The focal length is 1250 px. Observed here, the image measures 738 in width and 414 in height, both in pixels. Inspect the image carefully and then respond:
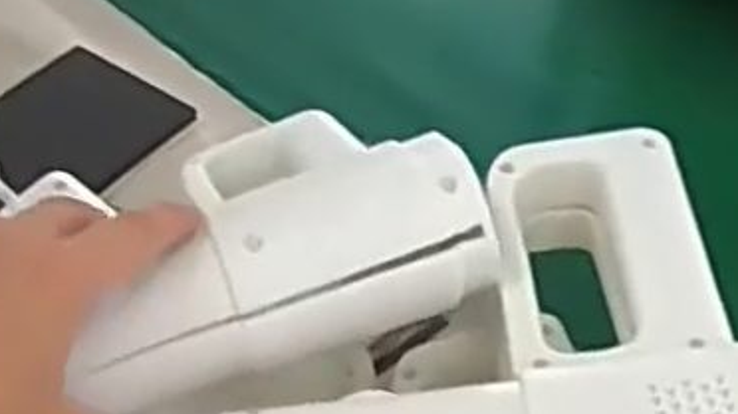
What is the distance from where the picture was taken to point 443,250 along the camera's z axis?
1.562 ft

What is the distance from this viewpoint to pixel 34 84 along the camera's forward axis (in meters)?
0.711

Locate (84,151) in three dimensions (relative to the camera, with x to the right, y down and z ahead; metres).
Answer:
(-0.152, -0.030, 0.667)

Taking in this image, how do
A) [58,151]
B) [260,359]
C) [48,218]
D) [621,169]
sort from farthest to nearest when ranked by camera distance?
[58,151] > [621,169] > [260,359] > [48,218]

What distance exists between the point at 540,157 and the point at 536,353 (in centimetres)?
9.9

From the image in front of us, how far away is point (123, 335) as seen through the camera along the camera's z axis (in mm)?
442

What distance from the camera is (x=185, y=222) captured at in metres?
0.456

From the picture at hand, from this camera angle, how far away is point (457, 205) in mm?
473

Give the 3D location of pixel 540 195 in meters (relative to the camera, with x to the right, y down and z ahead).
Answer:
(0.073, -0.005, 0.533)

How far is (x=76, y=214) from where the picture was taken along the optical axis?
17.01 inches

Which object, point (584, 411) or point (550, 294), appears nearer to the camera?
point (584, 411)

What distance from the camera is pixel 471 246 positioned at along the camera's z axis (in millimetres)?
481

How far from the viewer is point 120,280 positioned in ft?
1.443

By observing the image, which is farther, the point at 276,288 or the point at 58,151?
the point at 58,151

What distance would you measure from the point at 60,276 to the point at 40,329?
1.9 centimetres

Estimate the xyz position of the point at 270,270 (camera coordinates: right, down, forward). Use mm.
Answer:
(-36, 23, 456)

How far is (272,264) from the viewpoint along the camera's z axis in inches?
18.01

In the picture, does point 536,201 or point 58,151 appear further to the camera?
point 58,151

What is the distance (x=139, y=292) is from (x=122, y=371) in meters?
0.029

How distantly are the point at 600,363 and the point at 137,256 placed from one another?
17.0 cm

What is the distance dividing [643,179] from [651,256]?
3.8 cm

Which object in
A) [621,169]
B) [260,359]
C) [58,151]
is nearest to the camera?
[260,359]

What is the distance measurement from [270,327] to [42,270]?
0.087 metres
